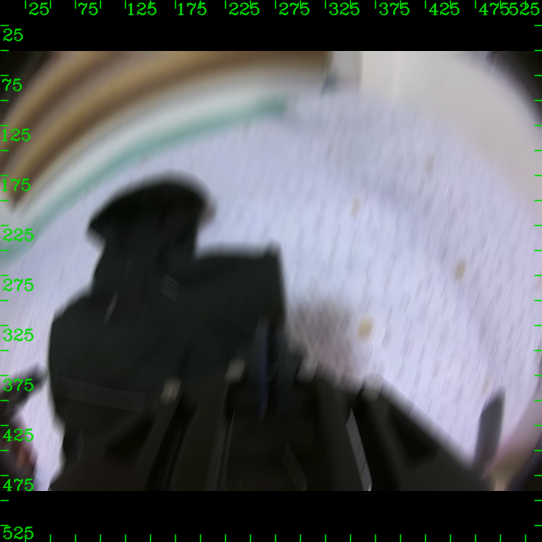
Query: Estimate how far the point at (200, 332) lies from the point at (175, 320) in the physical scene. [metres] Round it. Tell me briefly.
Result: Somewhere around 0.04 m.
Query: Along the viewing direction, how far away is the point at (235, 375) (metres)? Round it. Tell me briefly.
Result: 0.08 m.
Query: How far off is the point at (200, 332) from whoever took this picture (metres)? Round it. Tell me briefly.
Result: Somewhere near 0.25 m.
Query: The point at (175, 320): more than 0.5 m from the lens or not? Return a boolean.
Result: False
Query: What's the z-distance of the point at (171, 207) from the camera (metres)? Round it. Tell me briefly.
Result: The point at (171, 207) sits about 0.32 m away.
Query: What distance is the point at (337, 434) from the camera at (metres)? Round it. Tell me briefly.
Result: I'd estimate 0.05 m.
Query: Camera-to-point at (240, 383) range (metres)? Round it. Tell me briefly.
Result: 0.07 m from the camera.
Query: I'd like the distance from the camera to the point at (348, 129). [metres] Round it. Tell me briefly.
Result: It's roughly 0.38 m from the lens.
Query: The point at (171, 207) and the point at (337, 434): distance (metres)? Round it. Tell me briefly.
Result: That's roughly 0.37 m.
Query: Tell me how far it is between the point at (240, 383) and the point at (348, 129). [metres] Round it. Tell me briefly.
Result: Roughly 0.55 m in a straight line.
